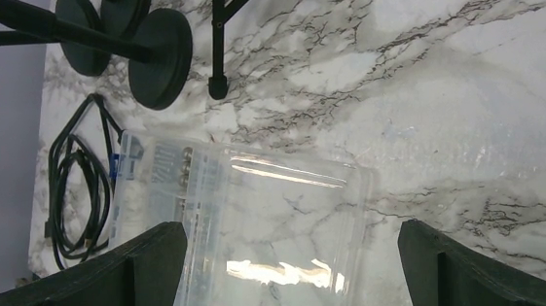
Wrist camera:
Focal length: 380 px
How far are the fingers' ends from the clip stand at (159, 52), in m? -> 0.328
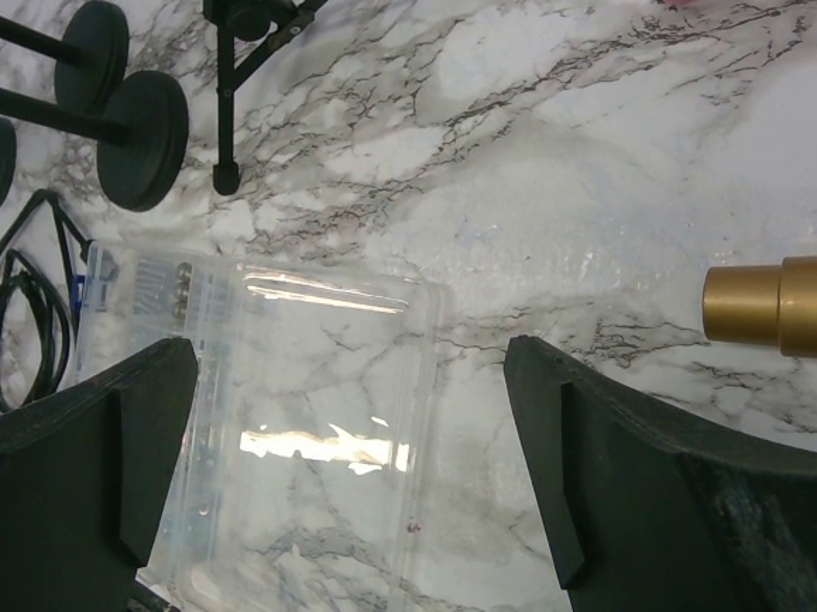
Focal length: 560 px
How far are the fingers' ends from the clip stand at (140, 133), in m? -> 0.337
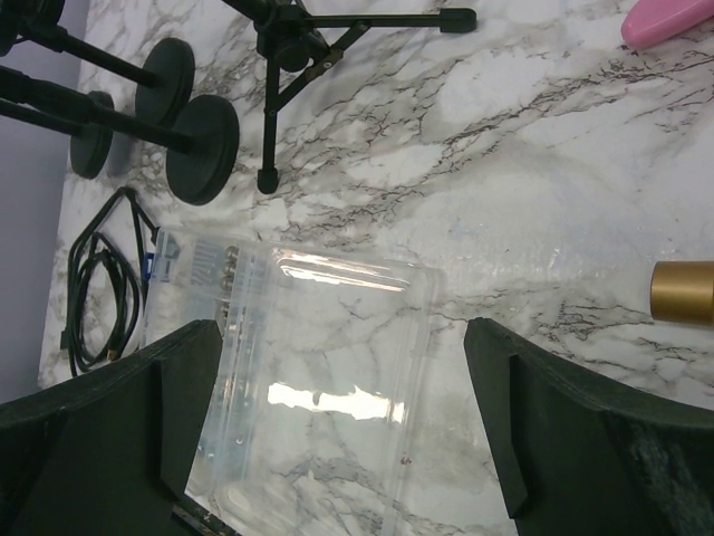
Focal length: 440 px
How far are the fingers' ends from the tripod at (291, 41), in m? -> 0.216
